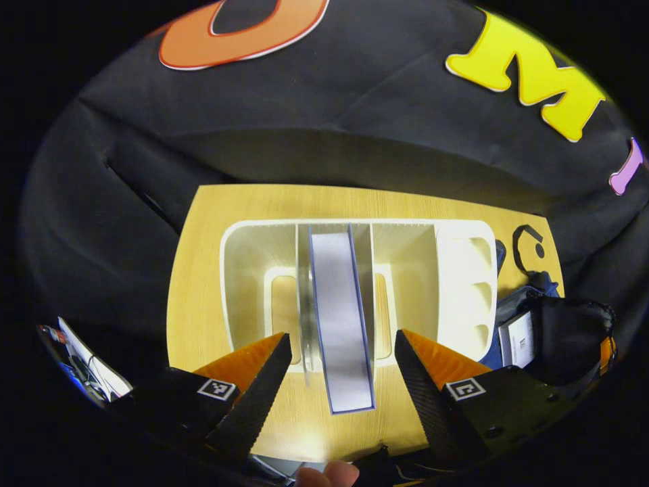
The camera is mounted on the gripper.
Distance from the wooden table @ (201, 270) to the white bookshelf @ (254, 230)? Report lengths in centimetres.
21.1 centimeters
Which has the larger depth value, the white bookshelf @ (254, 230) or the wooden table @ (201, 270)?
The wooden table
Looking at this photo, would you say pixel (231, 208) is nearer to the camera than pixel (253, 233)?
No
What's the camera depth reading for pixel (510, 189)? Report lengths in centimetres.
36.5 centimeters
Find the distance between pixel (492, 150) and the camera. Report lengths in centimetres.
27.7 centimeters
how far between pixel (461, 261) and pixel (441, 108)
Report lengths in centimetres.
26.4 centimeters
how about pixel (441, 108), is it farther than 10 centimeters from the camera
Yes
